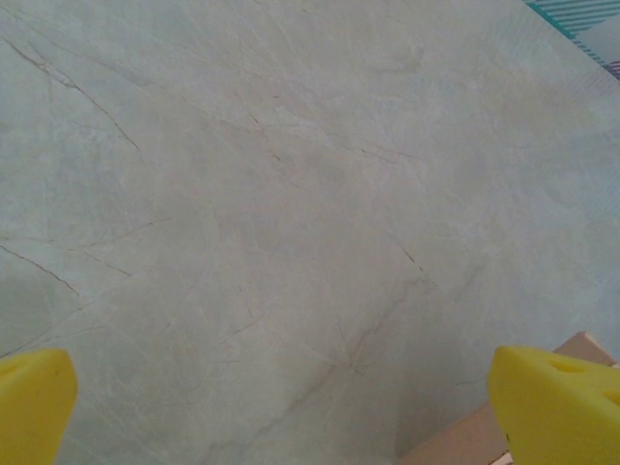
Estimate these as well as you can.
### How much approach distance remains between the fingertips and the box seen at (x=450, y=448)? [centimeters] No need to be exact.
4

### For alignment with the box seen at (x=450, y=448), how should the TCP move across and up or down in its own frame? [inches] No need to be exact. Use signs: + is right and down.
(+3, +3)

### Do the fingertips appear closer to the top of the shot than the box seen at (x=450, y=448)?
yes

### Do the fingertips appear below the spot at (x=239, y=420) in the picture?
no

